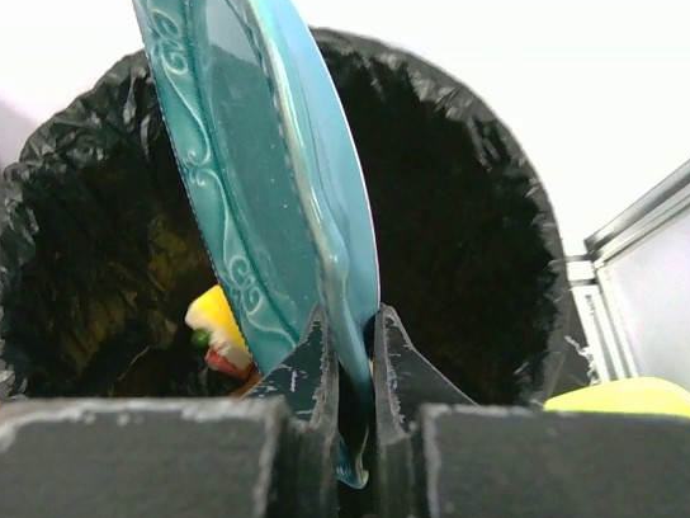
Question: What depth does the camera see point (344,259) at in m?
Answer: Roughly 0.112 m.

Question: How much is the distance from point (37,244) to point (683,146) in m?
Answer: Roughly 0.475 m in a straight line.

Question: Can you tell if point (424,267) is more than 0.6 m away from the camera? Reply YES or NO.
Answer: NO

Question: Distance, point (247,297) to point (651,224) in m?
Answer: My estimate is 0.440 m.

Question: Point (231,43) vs point (37,244), which is nearer the lens?
Answer: Point (231,43), I think.

